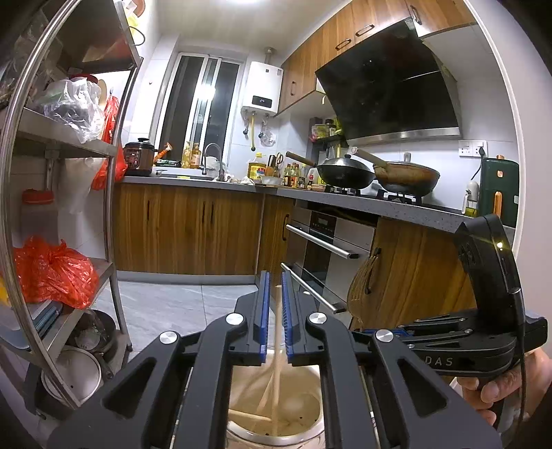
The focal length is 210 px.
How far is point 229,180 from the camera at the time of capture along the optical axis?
1816 mm

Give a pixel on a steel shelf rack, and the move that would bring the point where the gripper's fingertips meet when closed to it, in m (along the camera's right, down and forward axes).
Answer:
(110,213), offset (-0.603, -0.082, 0.490)

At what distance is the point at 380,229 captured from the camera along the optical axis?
58.1cm

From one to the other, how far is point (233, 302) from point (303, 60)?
2020 mm

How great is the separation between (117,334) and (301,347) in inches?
39.61

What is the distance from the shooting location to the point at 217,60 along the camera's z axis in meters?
1.782

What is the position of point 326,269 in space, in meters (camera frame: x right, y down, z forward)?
(0.214, 0.172, 0.828)

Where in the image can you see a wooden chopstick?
(276, 362)

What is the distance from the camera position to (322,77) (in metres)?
1.198

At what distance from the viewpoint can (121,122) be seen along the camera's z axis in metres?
0.560

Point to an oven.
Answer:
(327, 255)

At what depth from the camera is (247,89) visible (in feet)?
5.607

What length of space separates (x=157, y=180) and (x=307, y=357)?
148.2 centimetres

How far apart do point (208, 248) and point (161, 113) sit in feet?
4.831

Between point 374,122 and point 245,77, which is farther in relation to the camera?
point 245,77

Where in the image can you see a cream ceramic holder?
(311, 434)

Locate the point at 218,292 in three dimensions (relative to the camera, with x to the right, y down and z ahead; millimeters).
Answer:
(-402, 486, 1482)

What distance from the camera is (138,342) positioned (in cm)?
78.8

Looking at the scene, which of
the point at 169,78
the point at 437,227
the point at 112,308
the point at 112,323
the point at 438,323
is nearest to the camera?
the point at 438,323

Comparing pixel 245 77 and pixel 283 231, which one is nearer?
pixel 283 231

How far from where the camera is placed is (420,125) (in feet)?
2.709
